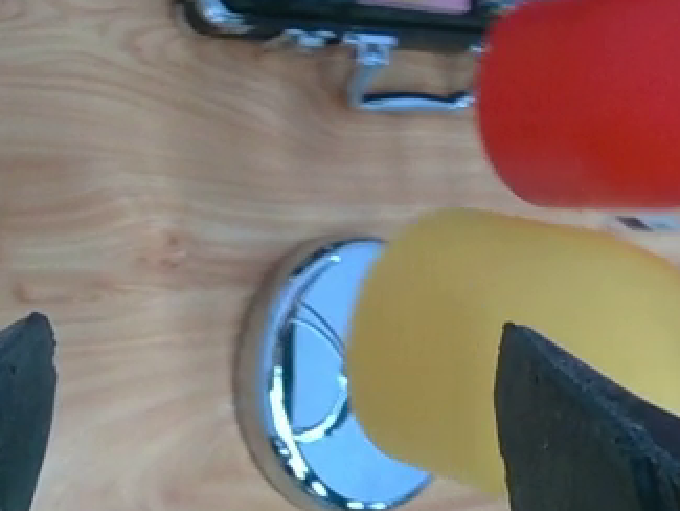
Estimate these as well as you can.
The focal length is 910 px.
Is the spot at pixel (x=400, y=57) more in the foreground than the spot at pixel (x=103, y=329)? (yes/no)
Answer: No.
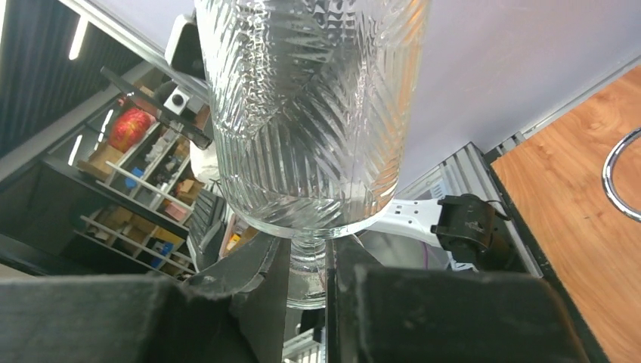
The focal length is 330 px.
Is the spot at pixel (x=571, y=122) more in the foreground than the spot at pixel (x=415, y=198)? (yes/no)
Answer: Yes.
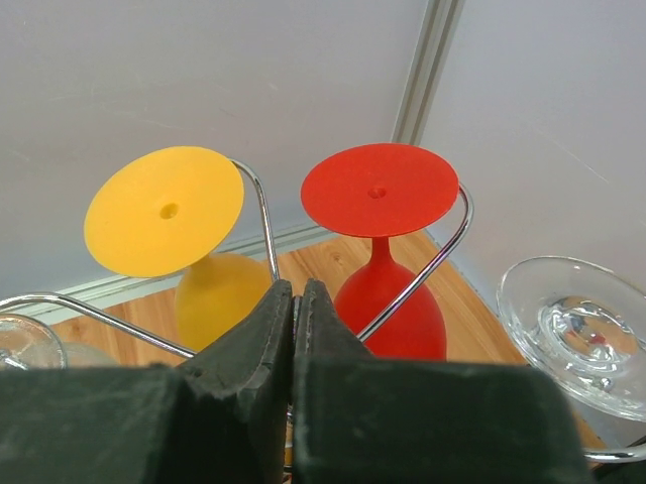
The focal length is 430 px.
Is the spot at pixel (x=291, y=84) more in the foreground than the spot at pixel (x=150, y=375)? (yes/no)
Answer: No.
